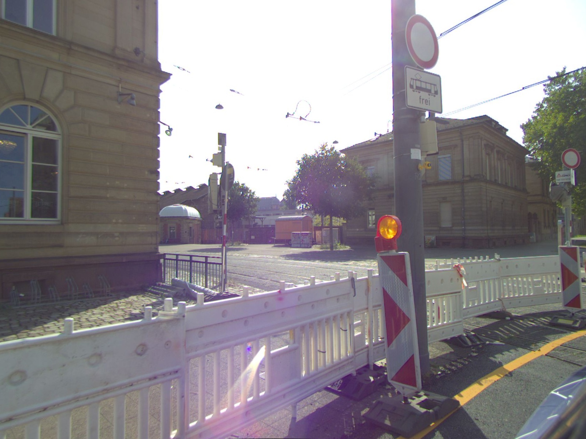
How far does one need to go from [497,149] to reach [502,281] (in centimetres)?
3080

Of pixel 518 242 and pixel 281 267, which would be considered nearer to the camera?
pixel 281 267

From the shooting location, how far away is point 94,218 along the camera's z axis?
885 cm

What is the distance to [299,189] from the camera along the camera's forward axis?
101ft

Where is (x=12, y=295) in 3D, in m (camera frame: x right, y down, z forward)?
(-6.03, 1.57, 7.49)

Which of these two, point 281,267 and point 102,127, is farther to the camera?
point 281,267

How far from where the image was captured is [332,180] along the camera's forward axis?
2979 cm

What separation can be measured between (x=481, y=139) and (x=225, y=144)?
1000 inches

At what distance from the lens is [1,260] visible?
7.47 m

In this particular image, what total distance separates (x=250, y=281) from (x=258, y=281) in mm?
302

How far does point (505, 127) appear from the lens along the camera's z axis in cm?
3686

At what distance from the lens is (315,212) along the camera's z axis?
1299 inches

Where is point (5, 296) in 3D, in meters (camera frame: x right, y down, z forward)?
(-6.10, 1.57, 7.39)

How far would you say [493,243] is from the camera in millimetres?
30781

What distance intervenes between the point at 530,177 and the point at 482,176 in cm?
2334

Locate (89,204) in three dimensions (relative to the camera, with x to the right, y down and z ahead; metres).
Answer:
(-5.08, -0.36, 8.79)

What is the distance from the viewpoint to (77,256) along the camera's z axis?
858 centimetres

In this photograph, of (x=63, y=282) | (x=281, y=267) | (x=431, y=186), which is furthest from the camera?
(x=431, y=186)

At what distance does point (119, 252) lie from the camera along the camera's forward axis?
30.6 feet

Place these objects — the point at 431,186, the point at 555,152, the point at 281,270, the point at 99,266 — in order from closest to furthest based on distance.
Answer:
the point at 99,266
the point at 281,270
the point at 431,186
the point at 555,152

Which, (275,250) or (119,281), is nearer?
(119,281)

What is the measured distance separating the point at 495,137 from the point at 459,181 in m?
5.62

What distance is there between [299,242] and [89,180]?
27.3 meters
